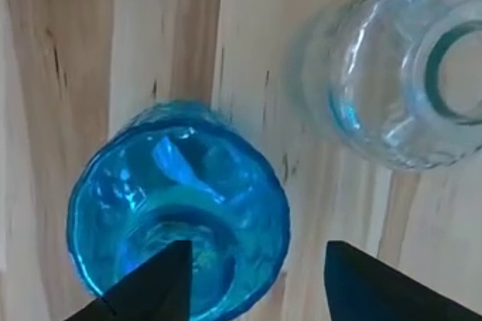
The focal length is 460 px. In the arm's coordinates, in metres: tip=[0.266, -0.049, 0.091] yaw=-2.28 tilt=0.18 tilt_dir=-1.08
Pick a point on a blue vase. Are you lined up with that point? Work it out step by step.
Blue vase: pixel (178, 183)
Going straight down, the gripper lands at: (256, 240)
Error right in the image ≈ -0.021 m
Error up in the image ≈ 0.016 m
Image right, in the arm's axes = (cos(yaw), sin(yaw)) = (cos(-2.28), sin(-2.28)) = (-0.651, -0.759)
Image up, in the arm's axes = (-sin(yaw), cos(yaw)) = (0.759, -0.651)
Move = error right × image right + error up × image up = -0.021 × (-0.651, -0.759) + 0.016 × (0.759, -0.651) = (0.026, 0.006) m
Goal = tip + move = (0.266, -0.049) + (0.026, 0.006) = (0.292, -0.043) m
Distance to move = √(0.026² + 0.006²) = 0.027 m
Lined up (within 0.02 m)? 0.027 ≥ 0.02, so no
